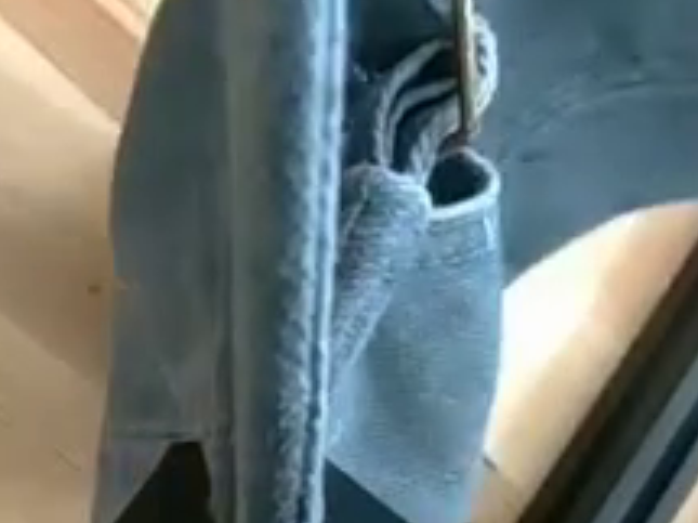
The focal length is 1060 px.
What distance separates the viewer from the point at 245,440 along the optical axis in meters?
0.078

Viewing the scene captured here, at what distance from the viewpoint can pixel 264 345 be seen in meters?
0.077

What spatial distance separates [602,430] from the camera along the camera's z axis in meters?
0.258

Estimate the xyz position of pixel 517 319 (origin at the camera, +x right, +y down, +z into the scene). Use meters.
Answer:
(0.037, 0.014, 0.252)

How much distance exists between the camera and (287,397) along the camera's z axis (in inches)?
3.04

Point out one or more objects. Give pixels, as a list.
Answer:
- grey hat (521, 76)

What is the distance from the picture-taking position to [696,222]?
10.90 inches

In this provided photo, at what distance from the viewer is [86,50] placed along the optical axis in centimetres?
20.1

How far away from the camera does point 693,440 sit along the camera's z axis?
0.257 m

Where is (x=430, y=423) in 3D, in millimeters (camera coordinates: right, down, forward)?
(8, 17, 115)

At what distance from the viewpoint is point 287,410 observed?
0.077 m
